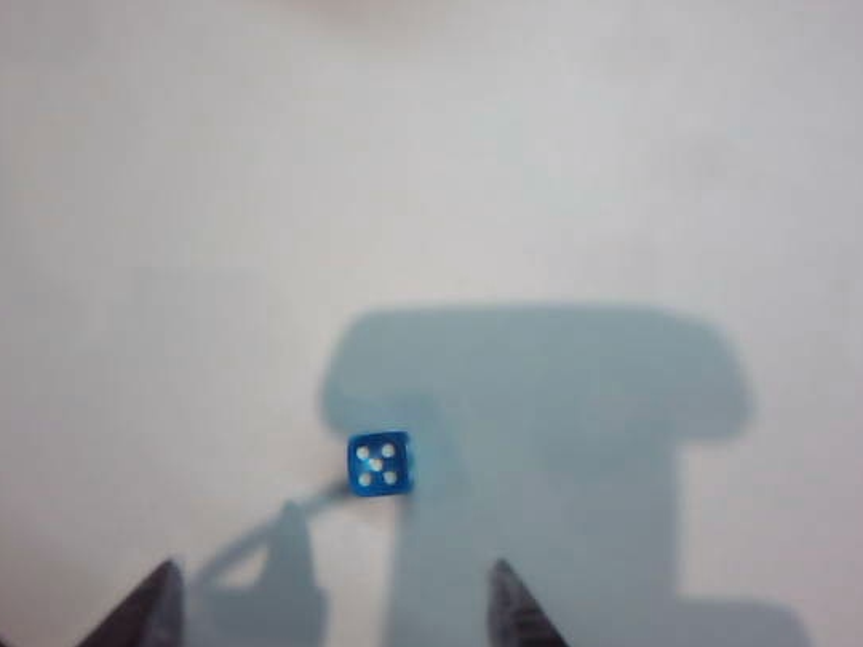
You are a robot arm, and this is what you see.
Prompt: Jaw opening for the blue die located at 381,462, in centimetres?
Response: 1.1 cm

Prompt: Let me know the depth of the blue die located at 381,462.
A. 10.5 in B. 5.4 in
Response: B

